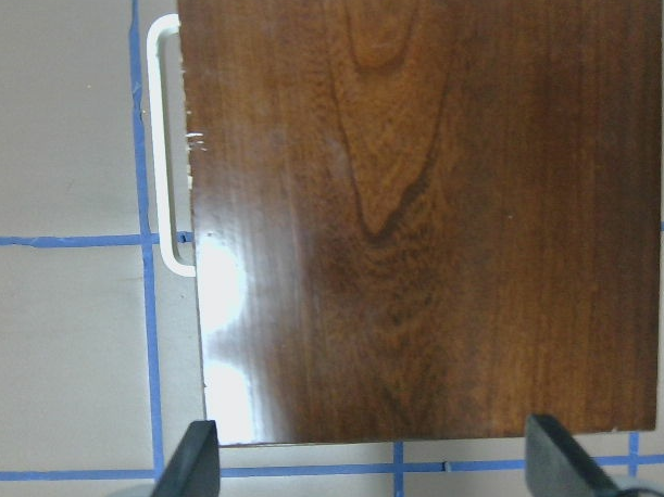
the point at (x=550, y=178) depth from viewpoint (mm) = 277
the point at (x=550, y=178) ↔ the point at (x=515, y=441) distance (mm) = 338
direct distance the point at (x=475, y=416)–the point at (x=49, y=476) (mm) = 448
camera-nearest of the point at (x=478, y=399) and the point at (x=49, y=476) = point at (x=478, y=399)
